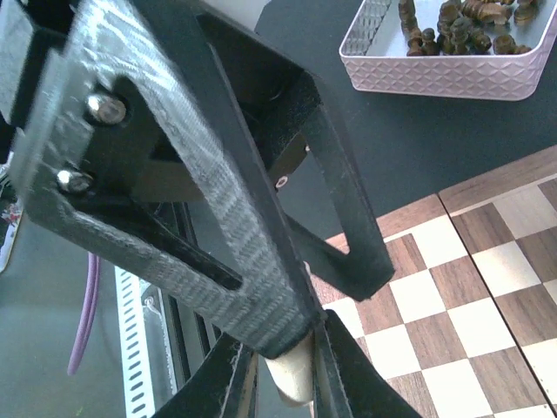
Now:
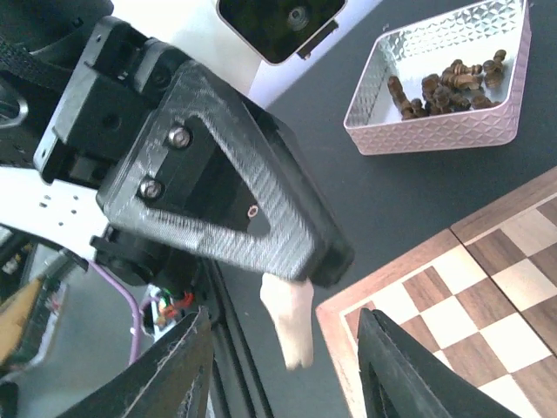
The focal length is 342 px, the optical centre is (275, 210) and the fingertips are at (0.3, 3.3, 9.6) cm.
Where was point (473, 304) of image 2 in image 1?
[446, 282]
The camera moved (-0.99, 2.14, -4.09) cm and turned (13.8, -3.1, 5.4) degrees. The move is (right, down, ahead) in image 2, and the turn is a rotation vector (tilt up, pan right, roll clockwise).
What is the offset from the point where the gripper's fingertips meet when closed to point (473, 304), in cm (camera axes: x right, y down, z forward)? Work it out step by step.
Match in image 1: (446, 282)
Lens distortion: small
With the camera's turn undone = (446, 282) rotated by (-13.8, 3.1, -5.4) degrees = (496, 358)
Shift in y = 358 - 304 = 54 px
Pixels from centre = 358 - 210 = 148 px
Depth = (focal length * move down - pixels from centre * move ahead) / shift = (342 * 2.14 - 148 * (-4.09)) / 54 = (731.88 - (-605.32)) / 54 = 1337.2 / 54 = 24.8 cm
Right of the camera: about 14.6 cm
Down from the camera: about 6.9 cm
From the fingertips = (right, down, depth) - fingertips = (14.6, 6.9, 24.8) - (0.3, 3.3, 9.6) = (14.3, 3.6, 15.2) cm
Between the fingers? no
